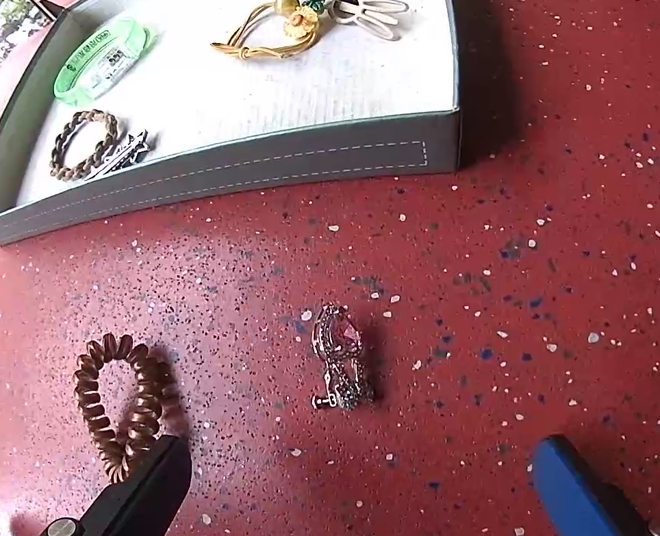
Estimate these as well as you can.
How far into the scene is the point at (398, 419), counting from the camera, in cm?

12.6 cm

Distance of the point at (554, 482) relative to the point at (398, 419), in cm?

5.4 cm

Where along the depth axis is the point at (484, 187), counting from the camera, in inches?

5.7 in

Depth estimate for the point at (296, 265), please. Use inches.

6.0 in

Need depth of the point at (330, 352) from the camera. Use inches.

4.9 in

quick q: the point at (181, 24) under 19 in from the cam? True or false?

true

